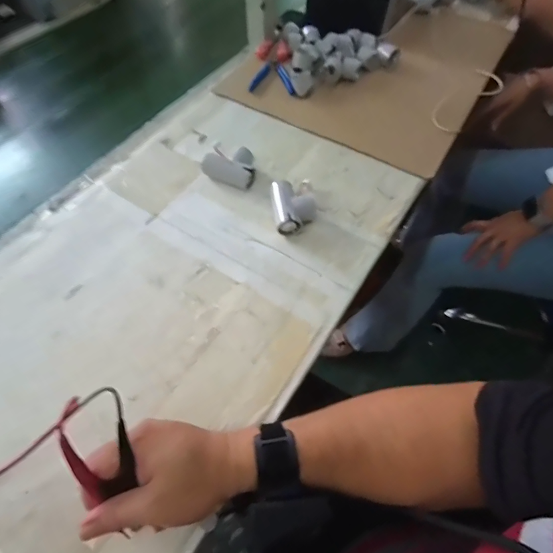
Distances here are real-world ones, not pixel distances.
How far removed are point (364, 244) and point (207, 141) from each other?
0.995ft

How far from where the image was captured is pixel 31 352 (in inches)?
17.02

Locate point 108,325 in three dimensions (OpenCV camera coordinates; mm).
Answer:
(-201, 59, 449)

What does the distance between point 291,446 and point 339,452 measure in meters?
0.041

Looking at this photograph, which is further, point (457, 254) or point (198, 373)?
point (457, 254)

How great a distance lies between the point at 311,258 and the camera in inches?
19.44

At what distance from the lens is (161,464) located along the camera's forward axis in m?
0.294

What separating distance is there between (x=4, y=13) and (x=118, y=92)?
10.62 inches

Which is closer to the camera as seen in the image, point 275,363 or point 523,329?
point 275,363

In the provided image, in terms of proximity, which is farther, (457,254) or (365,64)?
(457,254)

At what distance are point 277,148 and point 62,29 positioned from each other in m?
0.670

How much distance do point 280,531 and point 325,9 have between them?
0.926m

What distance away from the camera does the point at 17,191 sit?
81.0 cm

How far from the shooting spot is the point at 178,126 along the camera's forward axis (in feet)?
2.061

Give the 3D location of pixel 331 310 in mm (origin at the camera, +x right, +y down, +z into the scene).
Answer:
(67, 41, 453)

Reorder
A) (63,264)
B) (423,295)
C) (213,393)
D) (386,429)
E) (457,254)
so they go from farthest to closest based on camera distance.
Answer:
(423,295) → (457,254) → (63,264) → (213,393) → (386,429)

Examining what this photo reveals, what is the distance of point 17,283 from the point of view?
475 millimetres

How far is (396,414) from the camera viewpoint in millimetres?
323

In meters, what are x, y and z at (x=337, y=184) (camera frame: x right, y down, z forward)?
(0.091, -0.138, 0.563)

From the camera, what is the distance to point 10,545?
33.1cm

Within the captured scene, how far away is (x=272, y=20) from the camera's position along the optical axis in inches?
29.32

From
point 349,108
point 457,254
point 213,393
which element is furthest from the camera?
point 457,254

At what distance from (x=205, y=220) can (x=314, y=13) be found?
591 millimetres
